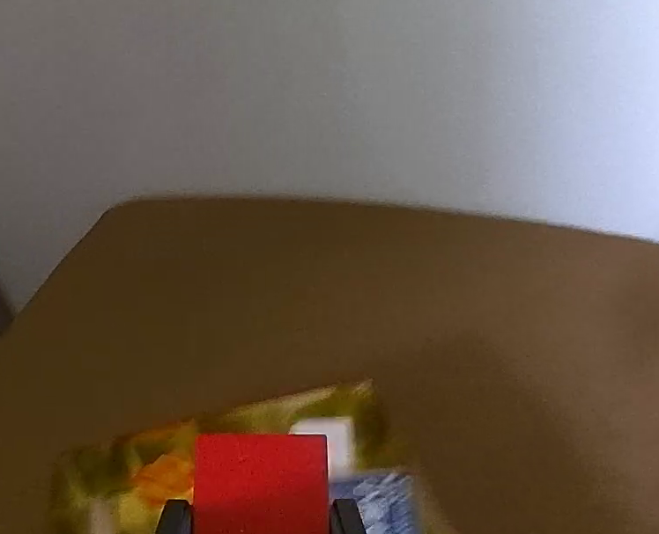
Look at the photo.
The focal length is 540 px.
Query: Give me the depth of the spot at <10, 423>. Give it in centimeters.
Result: 33.3 centimeters
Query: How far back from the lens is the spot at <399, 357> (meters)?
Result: 0.373 meters
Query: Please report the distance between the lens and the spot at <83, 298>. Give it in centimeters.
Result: 45.5 centimeters
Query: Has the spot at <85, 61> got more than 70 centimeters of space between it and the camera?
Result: no
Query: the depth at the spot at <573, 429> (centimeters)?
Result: 31.2 centimeters
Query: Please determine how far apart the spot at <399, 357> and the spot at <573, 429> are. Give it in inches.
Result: 5.1 inches
